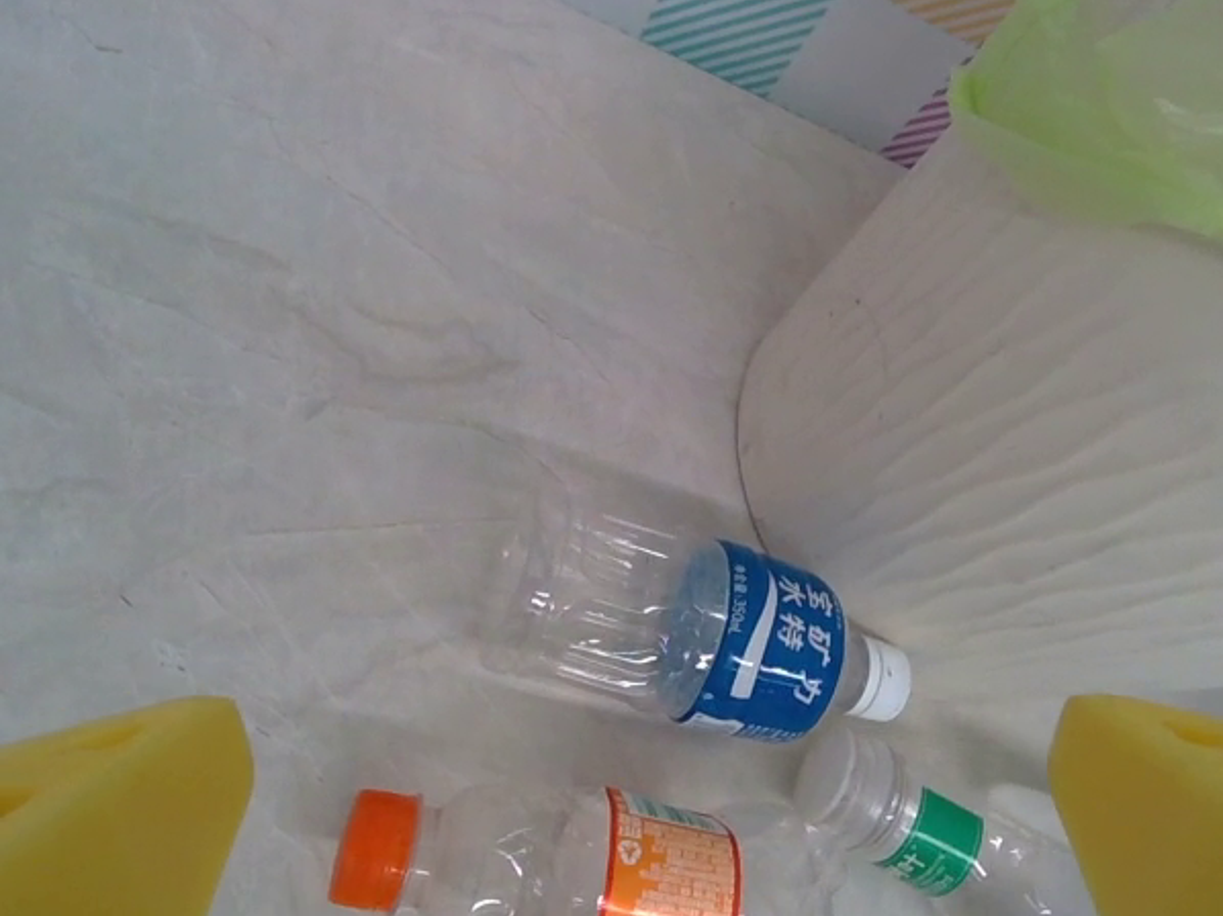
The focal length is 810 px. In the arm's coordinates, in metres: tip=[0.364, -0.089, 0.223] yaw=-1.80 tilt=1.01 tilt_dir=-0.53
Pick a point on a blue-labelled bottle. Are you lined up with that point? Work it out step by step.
Blue-labelled bottle: at (706, 632)
Where the gripper would land if it went straight down: (396, 814)
Gap right in the image ~ 0.091 m
Gap up in the image ~ 0.056 m
Image right, in the arm's axes = (cos(yaw), sin(yaw)) = (cos(-1.80), sin(-1.80)) = (-0.227, -0.974)
Image up, in the arm's axes = (-sin(yaw), cos(yaw)) = (0.974, -0.227)
Move = gap right * image right + gap up * image up = 0.091 * (-0.227, -0.974) + 0.056 * (0.974, -0.227) = (0.034, -0.101) m
Goal = tip + move = (0.364, -0.089) + (0.034, -0.101) = (0.398, -0.190) m
Distance to move = sqrt(0.034**2 + (-0.101)**2) = 0.107 m
Lined up (within 0.02 m)? 0.107 >= 0.02, so no
